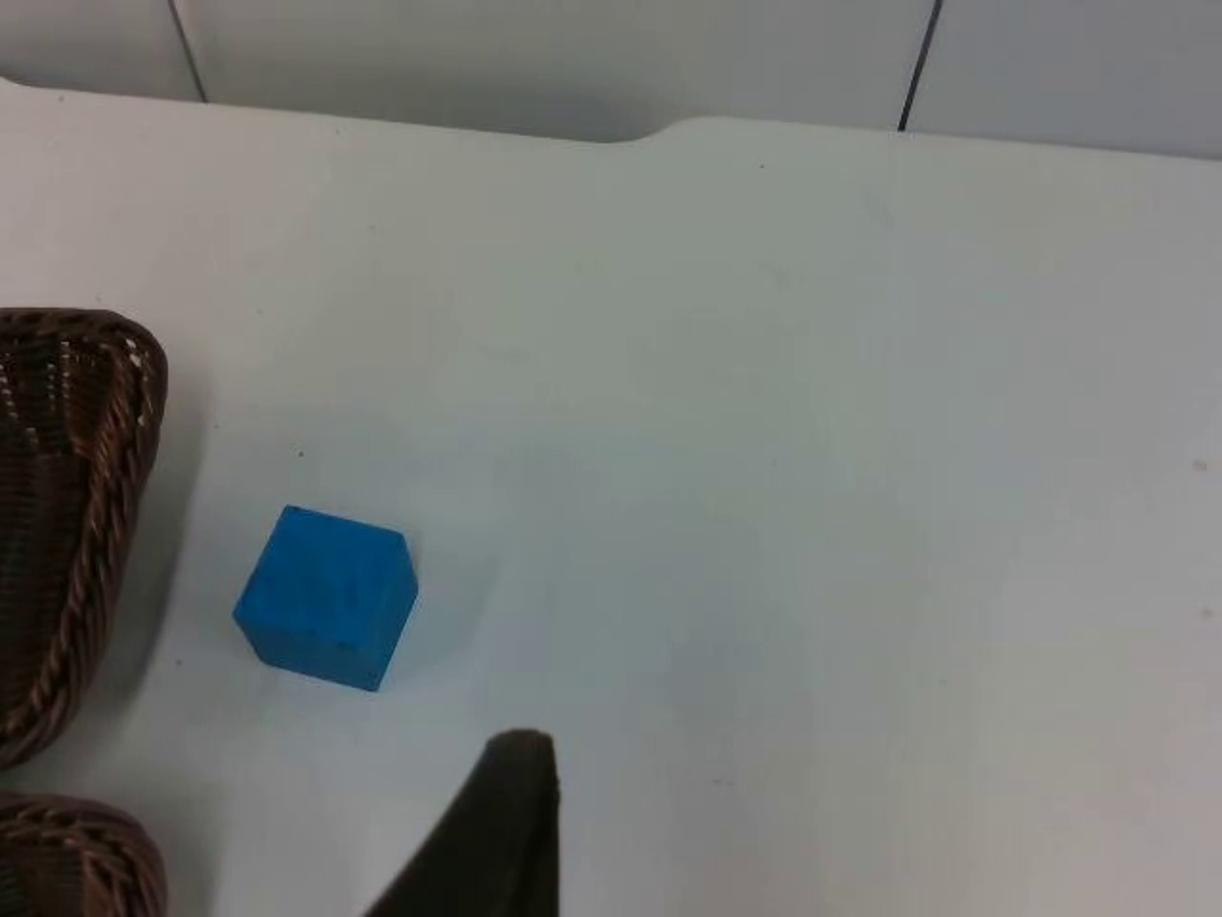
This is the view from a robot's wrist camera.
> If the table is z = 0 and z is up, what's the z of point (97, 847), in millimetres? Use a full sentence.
Point (97, 847) is 68 mm above the table.
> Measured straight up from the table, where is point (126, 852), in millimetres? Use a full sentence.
Point (126, 852) is 68 mm above the table.
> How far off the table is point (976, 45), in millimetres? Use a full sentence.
Point (976, 45) is 61 mm above the table.
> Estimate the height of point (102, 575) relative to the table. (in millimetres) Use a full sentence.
Relative to the table, the height of point (102, 575) is 65 mm.
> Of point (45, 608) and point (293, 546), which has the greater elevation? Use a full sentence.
The one that's higher is point (293, 546).
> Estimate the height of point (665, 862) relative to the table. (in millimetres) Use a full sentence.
Measured up from the table, point (665, 862) is at 0 mm.
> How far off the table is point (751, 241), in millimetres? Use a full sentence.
Point (751, 241) is 0 mm above the table.
